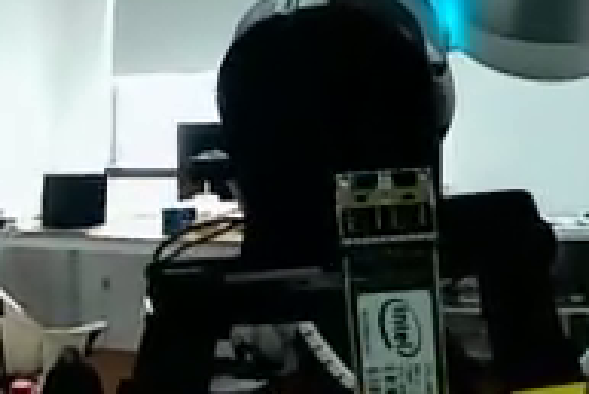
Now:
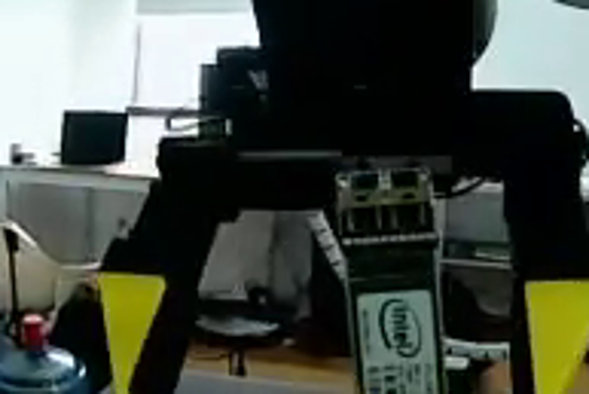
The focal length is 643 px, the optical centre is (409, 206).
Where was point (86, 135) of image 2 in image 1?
[67, 199]
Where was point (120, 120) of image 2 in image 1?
[99, 182]
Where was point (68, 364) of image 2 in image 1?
out of view
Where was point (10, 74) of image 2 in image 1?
out of view
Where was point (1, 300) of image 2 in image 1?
out of view
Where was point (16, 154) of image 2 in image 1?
out of view
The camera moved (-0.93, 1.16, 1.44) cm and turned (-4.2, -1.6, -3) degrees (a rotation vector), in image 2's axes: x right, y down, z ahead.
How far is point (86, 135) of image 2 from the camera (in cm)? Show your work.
Match in image 1: (67, 199)
Lens distortion: too large to triangulate
Depth ≈ 242.8 cm
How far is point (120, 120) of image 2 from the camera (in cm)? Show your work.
Match in image 1: (99, 182)
Lens distortion: too large to triangulate
Depth ≈ 250.7 cm
